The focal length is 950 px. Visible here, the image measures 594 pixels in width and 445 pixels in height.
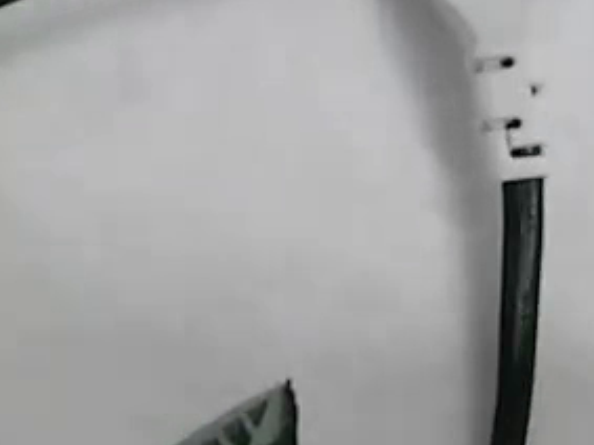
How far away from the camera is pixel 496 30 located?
112 mm

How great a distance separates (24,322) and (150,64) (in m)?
0.04

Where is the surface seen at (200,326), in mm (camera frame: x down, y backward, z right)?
(14, -126, -13)

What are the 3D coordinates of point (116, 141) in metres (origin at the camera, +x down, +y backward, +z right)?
(-0.010, -0.125, -0.023)

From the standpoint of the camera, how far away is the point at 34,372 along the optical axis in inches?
5.12

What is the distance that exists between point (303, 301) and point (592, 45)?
0.05 meters

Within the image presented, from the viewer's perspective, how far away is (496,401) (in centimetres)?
12.3

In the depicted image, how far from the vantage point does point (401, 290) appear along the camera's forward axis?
0.12 m

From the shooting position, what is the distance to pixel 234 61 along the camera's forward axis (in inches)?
4.78

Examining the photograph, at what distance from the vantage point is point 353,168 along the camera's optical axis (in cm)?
12.1

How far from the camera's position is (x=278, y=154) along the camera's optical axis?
12.2 centimetres

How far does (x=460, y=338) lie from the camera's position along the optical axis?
0.12m

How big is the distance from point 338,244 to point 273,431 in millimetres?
26

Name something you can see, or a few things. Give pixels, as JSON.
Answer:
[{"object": "black cord", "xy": [517, 290]}]
